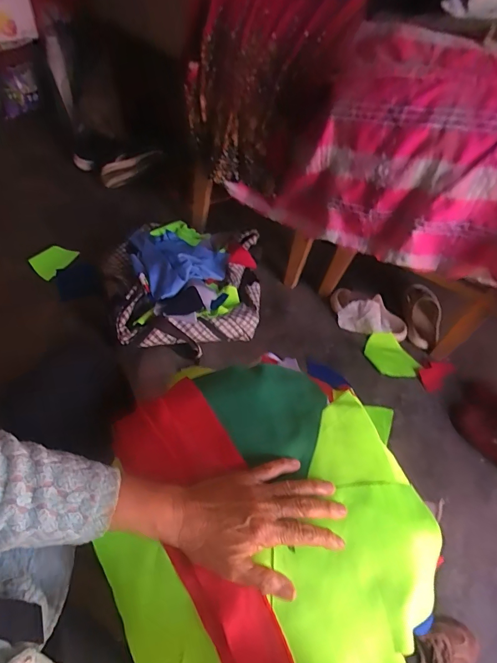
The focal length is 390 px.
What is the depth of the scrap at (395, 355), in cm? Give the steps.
Edge pixels: (371, 334), (412, 378)
Actual span ≈ 17.3 cm
Span in pixels = √((412 - 371)² + (378 - 334)²) = 60 px
Distance from the camera = focal length · actual span / span in pixels = 390 · 17.3 / 60 = 112.5 cm
